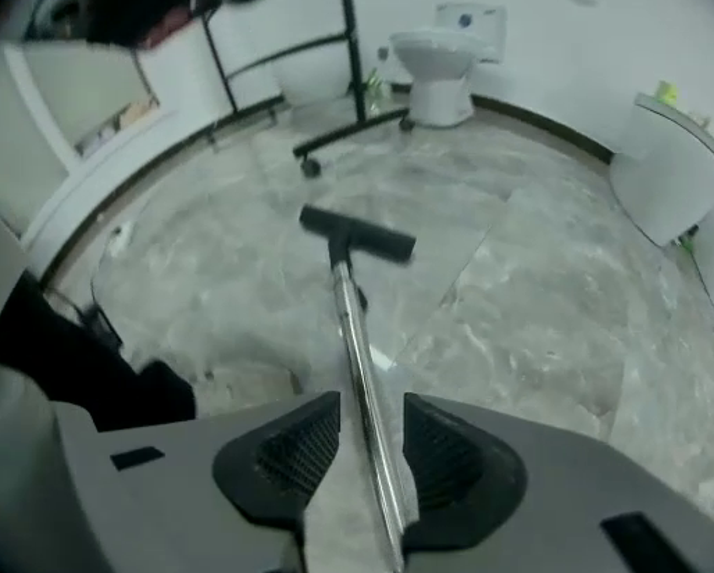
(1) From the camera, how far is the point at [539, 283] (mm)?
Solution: The camera is 336 mm from the point at [539, 283].
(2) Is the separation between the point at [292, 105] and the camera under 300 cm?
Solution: Yep
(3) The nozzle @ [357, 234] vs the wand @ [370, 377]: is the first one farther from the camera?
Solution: Yep
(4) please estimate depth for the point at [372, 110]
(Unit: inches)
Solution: The camera is 45.1 in from the point at [372, 110].
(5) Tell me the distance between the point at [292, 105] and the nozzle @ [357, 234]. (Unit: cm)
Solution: Roughly 203.6 cm.
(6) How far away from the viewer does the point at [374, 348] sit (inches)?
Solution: Close to 12.4 in.
